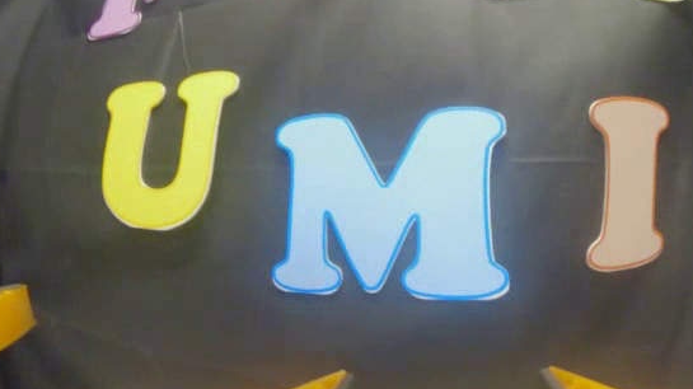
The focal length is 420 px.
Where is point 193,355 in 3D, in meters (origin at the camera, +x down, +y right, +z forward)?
(0.329, -0.301, 0.673)

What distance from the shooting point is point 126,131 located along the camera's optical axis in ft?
2.222

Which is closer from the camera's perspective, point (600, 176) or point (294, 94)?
point (600, 176)

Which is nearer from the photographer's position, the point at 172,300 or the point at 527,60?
the point at 527,60

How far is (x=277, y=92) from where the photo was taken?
666 millimetres

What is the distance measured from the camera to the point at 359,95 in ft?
2.052

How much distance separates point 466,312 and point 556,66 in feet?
1.499

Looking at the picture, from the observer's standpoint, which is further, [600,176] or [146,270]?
[146,270]

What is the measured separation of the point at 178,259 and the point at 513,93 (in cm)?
63.4

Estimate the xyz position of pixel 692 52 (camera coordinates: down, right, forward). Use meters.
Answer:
(-0.303, 0.607, 0.500)

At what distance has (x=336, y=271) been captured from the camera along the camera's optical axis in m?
0.585

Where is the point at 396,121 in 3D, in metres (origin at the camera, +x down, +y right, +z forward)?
(-0.125, 0.072, 0.603)

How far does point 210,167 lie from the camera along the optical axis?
2.212ft

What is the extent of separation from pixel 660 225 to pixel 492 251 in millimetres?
276

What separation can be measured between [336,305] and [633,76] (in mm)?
638

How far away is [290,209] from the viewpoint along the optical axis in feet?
2.047

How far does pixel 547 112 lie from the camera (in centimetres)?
54.9

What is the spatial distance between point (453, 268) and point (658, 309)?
34.0cm

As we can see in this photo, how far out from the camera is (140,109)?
68.2 cm

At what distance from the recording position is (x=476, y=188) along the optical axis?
1.792ft

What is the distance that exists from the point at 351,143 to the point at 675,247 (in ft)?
1.774
